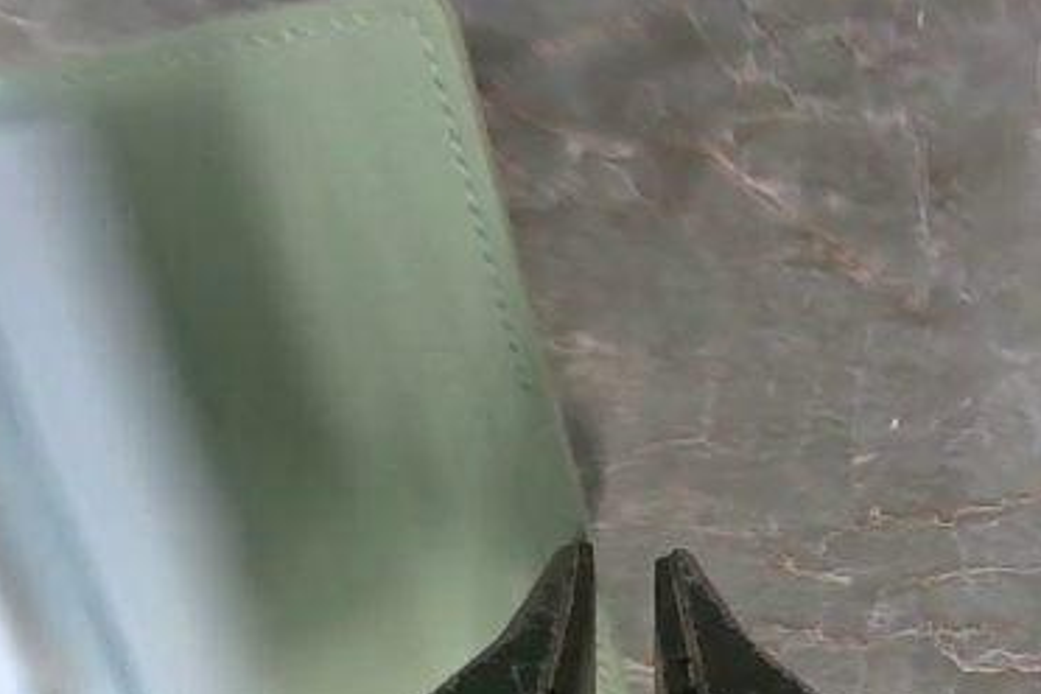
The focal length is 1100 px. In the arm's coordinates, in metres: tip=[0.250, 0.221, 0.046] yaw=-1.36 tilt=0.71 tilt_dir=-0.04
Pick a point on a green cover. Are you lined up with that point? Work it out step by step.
Green cover: pixel (337, 331)
Spot straight below the gripper: (579, 510)
Error right in the image ≈ -0.037 m
Error up in the image ≈ 0.031 m
Image right, in the arm's axes = (cos(yaw), sin(yaw)) = (cos(-1.36), sin(-1.36)) = (0.209, -0.978)
Image up, in the arm's axes = (-sin(yaw), cos(yaw)) = (0.978, 0.209)
Move = error right · image right + error up · image up = -0.037 · (0.209, -0.978) + 0.031 · (0.978, 0.209) = (0.023, 0.043) m
Target = tip + move = (0.250, 0.221) + (0.023, 0.043) = (0.273, 0.264) m
Distance to move = √(0.023² + 0.043²) = 0.049 m
Lined up (within 0.02 m)? 0.049 ≥ 0.02, so no
